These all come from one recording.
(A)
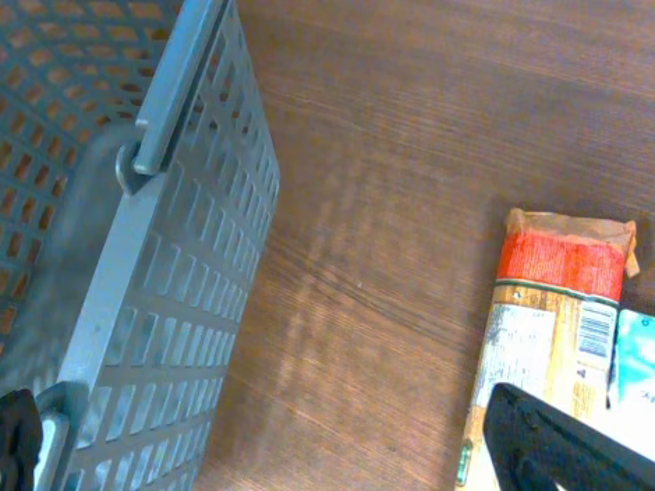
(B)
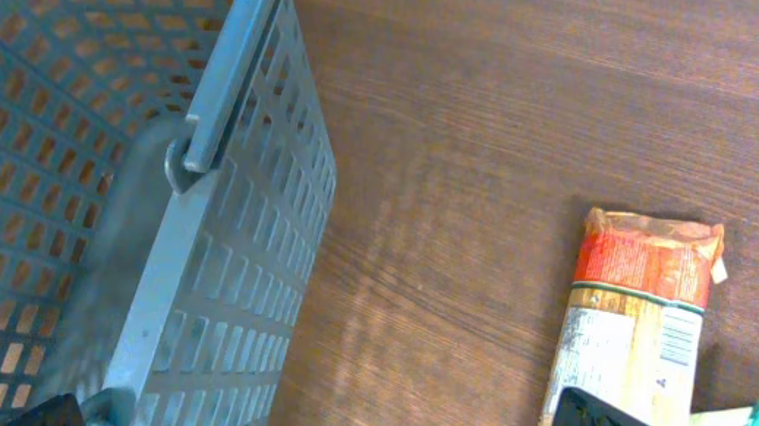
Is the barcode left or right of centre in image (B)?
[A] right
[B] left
A

